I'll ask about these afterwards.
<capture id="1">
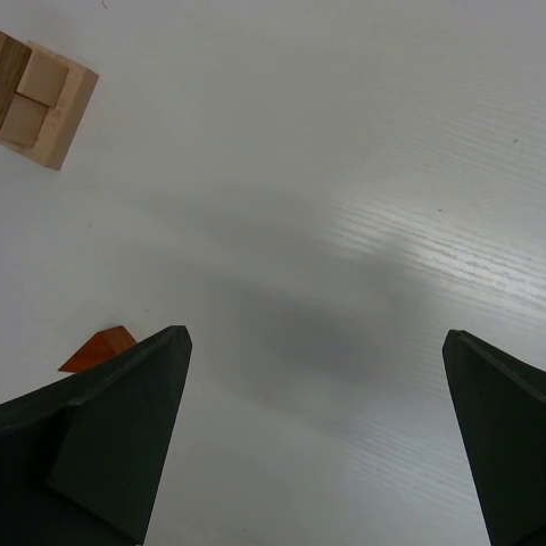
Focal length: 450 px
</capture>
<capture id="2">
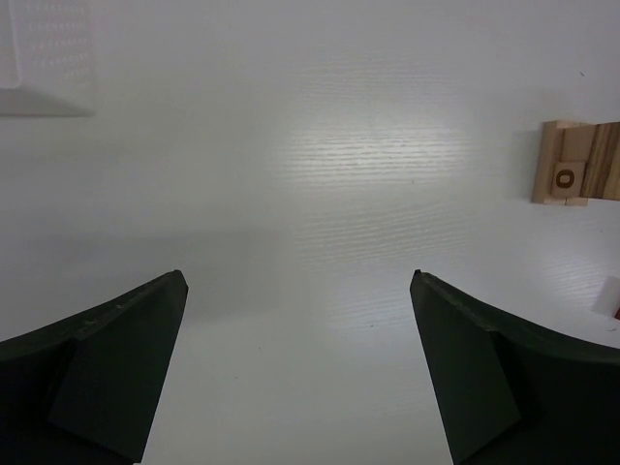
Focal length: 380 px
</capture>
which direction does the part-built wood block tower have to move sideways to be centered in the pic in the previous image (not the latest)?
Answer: right
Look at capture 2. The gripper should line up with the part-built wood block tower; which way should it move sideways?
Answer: right
